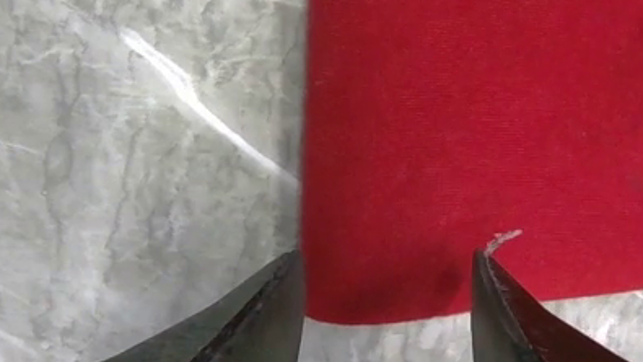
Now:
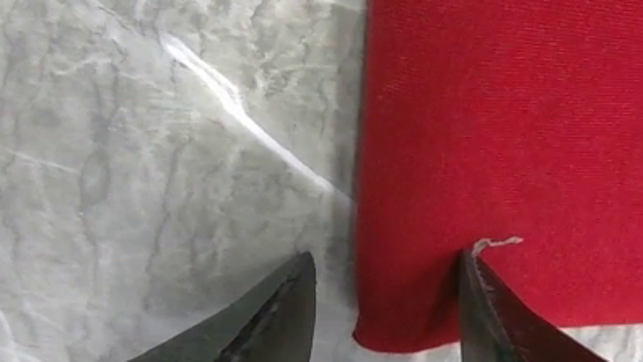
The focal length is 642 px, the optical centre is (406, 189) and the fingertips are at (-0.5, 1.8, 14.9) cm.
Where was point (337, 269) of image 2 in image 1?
[286, 245]
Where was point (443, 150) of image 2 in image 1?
[377, 133]
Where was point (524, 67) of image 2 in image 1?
[446, 56]
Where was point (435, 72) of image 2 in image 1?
[369, 62]
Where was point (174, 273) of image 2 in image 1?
[133, 248]
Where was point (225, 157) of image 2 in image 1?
[179, 140]
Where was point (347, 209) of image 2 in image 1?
[294, 189]
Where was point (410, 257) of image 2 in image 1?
[355, 235]
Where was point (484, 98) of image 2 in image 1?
[410, 84]
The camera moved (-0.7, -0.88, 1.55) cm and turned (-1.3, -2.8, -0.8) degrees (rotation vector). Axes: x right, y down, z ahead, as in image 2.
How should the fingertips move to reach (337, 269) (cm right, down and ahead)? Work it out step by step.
Match in image 1: (286, 245)
Lens distortion: small
Corrected for the turn = (286, 245) rotated by (1.3, 2.8, 0.8) degrees = (318, 229)
Parallax in y = 229 − 269 = -40 px
Pixels from centre = 229 − 189 = 40 px
Depth = (focal length × move down − pixels from centre × move ahead) ÷ parallax = (642 × (-0.88) − 40 × 1.55) ÷ (-40) = (-564.96 − 62) ÷ (-40) = -626.96 ÷ (-40) = 15.7 cm
Right of the camera = (x − centre x) × depth ÷ focal length = (337 − 406) × 15.7 ÷ 642 = -1.7 cm
Down from the camera = (y − centre y) × depth ÷ focal length = (269 − 189) × 15.7 ÷ 642 = 2.0 cm
From the fingertips = (right, down, depth) − fingertips = (-1.7, 2.0, 15.7) − (-0.5, 1.8, 14.9) = (-1.2, 0.2, 0.8) cm
If I closed now, would that point be between the fingertips? yes
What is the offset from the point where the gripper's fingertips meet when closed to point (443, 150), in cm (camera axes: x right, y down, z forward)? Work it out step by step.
Match in image 1: (377, 133)
Lens distortion: small
Corrected for the turn = (377, 133) rotated by (1.3, 2.8, 0.8) degrees = (409, 118)
Parallax in x = 409 − 443 = -34 px
Pixels from centre = 409 − 406 = 3 px
Depth = (focal length × move right − pixels from centre × move ahead) ÷ parallax = (642 × (-0.7) − 3 × 1.55) ÷ (-34) = (-449.4 − 4.65) ÷ (-34) = -454.05 ÷ (-34) = 13.4 cm
Right of the camera = (x − centre x) × depth ÷ focal length = (443 − 406) × 13.4 ÷ 642 = 0.8 cm
Down from the camera = (y − centre y) × depth ÷ focal length = (150 − 189) × 13.4 ÷ 642 = -0.8 cm
From the fingertips = (right, down, depth) − fingertips = (0.8, -0.8, 13.4) − (-0.5, 1.8, 14.9) = (1.3, -2.6, -1.5) cm
If I closed now, would that point be between the fingertips? no
